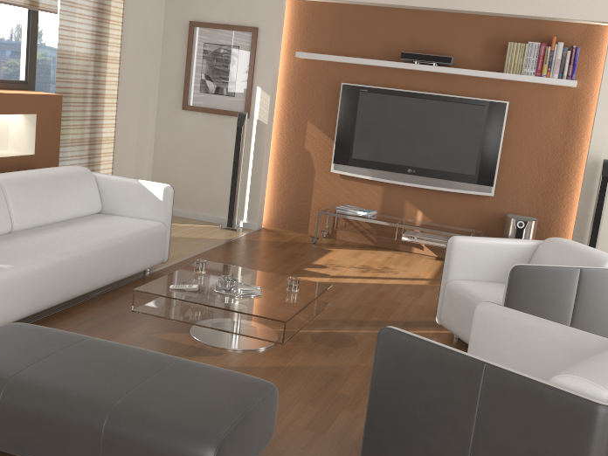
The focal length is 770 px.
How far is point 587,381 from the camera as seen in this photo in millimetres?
2490

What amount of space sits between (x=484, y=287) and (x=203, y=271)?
177 cm

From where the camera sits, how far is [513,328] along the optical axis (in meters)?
3.34

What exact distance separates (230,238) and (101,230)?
2.18 m

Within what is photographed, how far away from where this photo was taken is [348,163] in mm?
7641

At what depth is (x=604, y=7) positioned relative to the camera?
6.62 meters

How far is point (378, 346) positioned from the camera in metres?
2.96

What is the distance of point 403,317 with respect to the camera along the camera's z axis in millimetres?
5401

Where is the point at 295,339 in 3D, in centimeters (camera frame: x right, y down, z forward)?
(-5, 67, 468)

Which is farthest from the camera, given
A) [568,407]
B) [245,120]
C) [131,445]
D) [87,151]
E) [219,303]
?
[245,120]

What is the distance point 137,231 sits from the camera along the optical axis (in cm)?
540

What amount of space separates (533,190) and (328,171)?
1.98m

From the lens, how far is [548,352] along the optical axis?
10.6 ft

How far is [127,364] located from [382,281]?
11.6ft

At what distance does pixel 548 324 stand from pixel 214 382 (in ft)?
4.60

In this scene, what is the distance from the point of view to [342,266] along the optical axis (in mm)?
6699

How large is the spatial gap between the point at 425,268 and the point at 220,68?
112 inches

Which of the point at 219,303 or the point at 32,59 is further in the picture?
the point at 32,59

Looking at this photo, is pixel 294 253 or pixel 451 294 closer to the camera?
pixel 451 294

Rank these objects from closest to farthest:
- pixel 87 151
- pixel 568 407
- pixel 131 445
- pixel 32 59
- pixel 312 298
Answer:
1. pixel 568 407
2. pixel 131 445
3. pixel 312 298
4. pixel 32 59
5. pixel 87 151

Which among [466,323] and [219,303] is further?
[466,323]

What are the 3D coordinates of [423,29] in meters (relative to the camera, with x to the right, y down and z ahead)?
(1.12, -1.88, 7.33)

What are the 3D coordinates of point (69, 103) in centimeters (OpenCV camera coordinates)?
(-198, -105, 651)
